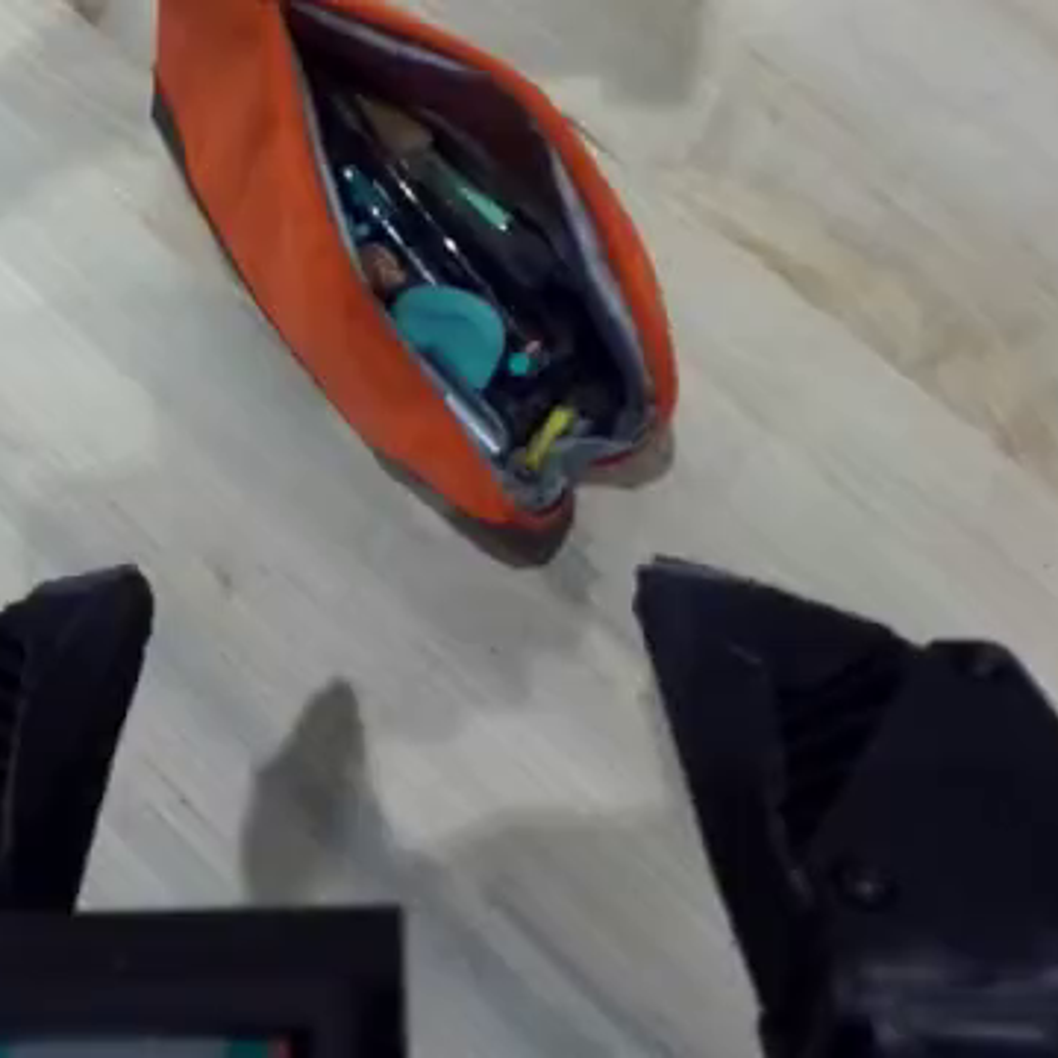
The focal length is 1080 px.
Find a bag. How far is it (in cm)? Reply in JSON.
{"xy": [418, 251], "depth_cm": 35.8}
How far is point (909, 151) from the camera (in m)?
0.385
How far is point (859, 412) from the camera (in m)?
0.368
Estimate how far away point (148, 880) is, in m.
0.358
